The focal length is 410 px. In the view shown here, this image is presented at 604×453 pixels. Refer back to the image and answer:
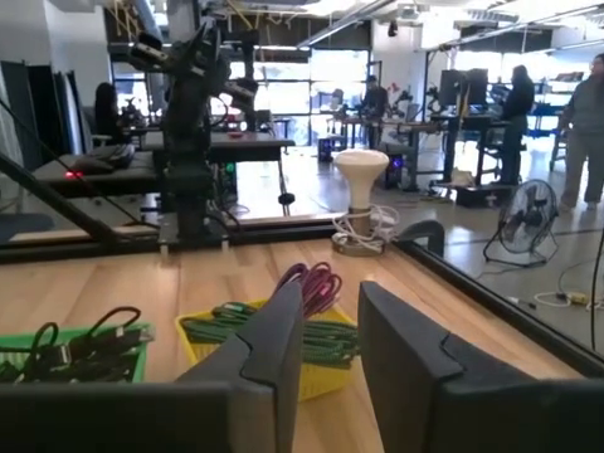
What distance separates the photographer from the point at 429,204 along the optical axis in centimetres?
420.4

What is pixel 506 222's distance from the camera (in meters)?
2.993

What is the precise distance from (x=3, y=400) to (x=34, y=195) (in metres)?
0.747

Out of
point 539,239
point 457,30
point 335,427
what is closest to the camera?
point 335,427

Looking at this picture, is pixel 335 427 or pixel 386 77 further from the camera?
pixel 386 77

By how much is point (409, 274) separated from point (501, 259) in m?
2.468

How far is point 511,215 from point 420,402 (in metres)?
3.282

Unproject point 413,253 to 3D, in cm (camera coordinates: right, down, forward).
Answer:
(19.2, 4.7, 70.4)

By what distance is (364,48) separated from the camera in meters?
4.783

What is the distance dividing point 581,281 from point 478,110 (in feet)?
6.766

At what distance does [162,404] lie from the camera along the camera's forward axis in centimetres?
3.4

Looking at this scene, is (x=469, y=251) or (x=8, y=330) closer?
(x=8, y=330)

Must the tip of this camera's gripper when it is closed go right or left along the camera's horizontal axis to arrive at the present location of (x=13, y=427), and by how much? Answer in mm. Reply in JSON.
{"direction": "left", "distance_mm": 34}

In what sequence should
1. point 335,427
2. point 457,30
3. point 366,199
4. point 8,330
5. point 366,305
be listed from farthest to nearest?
1. point 457,30
2. point 366,199
3. point 8,330
4. point 335,427
5. point 366,305

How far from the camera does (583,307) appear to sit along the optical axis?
7.164ft

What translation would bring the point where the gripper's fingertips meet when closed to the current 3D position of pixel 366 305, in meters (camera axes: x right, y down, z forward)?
(0.007, 0.000, -0.011)

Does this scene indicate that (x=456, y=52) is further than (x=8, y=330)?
Yes

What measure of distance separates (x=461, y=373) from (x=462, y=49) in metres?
5.616

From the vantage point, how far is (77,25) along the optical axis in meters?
4.084

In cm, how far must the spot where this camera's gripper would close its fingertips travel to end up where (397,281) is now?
52.6

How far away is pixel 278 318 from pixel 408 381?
0.088 feet

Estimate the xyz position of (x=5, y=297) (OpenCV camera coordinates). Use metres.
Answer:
(-0.411, 0.099, 0.552)

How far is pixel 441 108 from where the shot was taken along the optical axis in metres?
3.983

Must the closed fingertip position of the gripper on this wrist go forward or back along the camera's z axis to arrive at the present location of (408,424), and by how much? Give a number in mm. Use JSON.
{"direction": "back", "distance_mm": 34}

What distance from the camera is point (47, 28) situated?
3911 mm

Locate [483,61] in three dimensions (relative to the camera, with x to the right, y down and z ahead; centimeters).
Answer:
(218.8, -198.8, 491.4)

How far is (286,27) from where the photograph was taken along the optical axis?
464.5 centimetres
